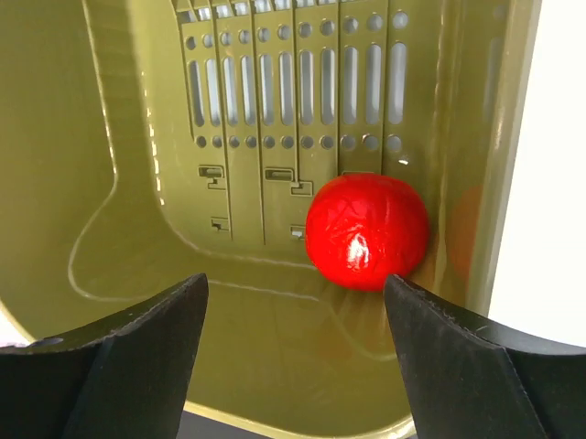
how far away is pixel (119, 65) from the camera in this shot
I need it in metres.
0.268
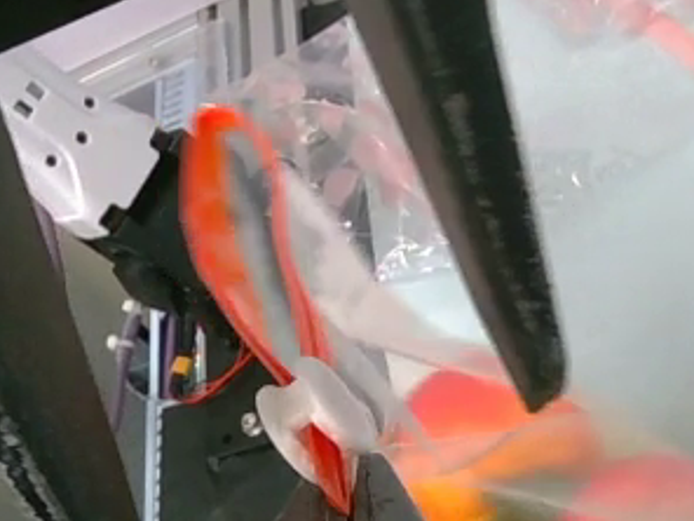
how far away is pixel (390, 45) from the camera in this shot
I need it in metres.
0.105
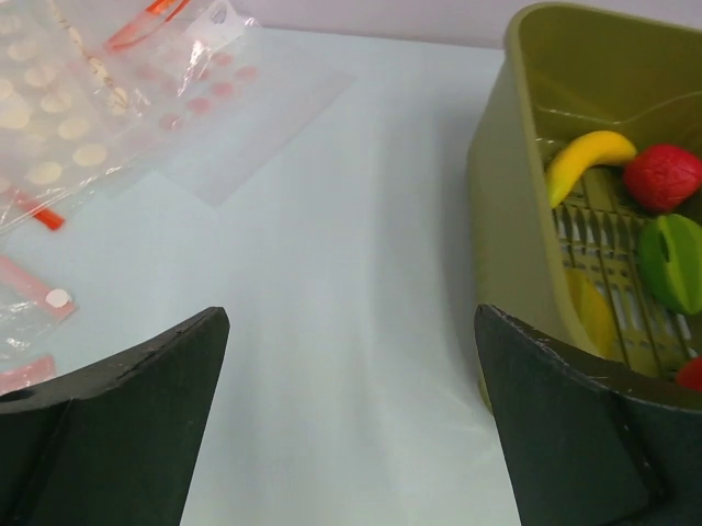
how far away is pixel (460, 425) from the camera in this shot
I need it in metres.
0.341
